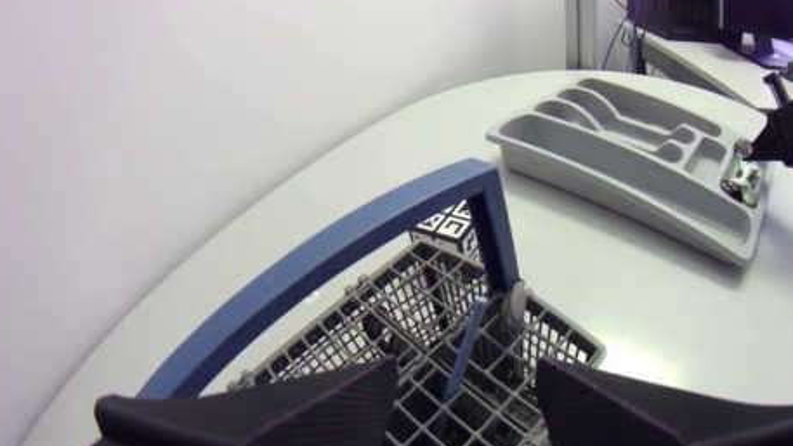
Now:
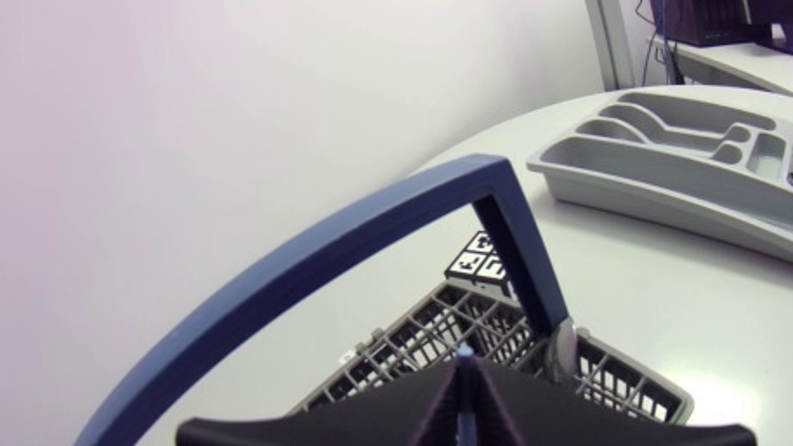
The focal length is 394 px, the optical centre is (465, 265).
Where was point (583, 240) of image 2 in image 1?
[530, 210]
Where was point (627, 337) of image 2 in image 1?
[560, 297]
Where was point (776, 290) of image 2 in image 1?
[694, 278]
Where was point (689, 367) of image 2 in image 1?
[610, 329]
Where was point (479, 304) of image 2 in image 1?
[447, 260]
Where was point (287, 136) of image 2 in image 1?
[262, 82]
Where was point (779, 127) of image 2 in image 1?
[724, 135]
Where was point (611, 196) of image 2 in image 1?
[559, 176]
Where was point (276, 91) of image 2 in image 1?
[257, 38]
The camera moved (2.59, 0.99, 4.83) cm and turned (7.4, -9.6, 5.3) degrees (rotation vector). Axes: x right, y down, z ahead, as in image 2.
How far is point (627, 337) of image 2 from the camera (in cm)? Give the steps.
Same point in image 1: (560, 297)
Lens distortion: too large to triangulate
Depth ~ 29.1 cm
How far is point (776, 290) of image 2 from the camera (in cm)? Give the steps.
Same point in image 1: (694, 278)
Lens distortion: too large to triangulate
Depth ~ 26.3 cm
